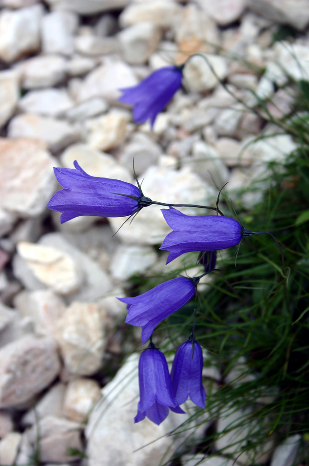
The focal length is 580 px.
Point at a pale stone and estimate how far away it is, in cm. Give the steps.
Position in the image: (167, 194)
Edges: (121, 238), (198, 175)
Span in the image = √((198 − 121)² + (238 − 175)²) = 99 px
Physical span ≈ 4.4 cm
Depth = focal length × physical span ÷ span in the image = 580 × 4.4 ÷ 99 = 25.8 cm
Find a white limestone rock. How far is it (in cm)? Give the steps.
Position in the image: (44, 130)
Edges: (9, 124), (79, 137)
Span in the image = √((79 − 9)² + (137 − 124)²) = 71 px
Physical span ≈ 3.6 cm
Depth = focal length × physical span ÷ span in the image = 580 × 3.6 ÷ 71 = 29.4 cm
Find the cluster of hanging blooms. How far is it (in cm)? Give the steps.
Position in the image: (175, 241)
Edges: (130, 87), (178, 412)
Span in the image = √((178 − 130)² + (412 − 87)²) = 329 px
Physical span ≈ 8.8 cm
Depth = focal length × physical span ÷ span in the image = 580 × 8.8 ÷ 329 = 15.5 cm
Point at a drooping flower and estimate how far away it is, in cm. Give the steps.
Position in the image: (94, 195)
Edges: (57, 192), (151, 202)
Span in the image = √((151 − 57)² + (202 − 192)²) = 95 px
Physical span ≈ 2.5 cm
Depth = focal length × physical span ÷ span in the image = 580 × 2.5 ÷ 95 = 15.3 cm
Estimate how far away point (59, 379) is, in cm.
24.1
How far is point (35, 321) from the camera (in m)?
0.247
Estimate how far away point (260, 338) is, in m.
0.192
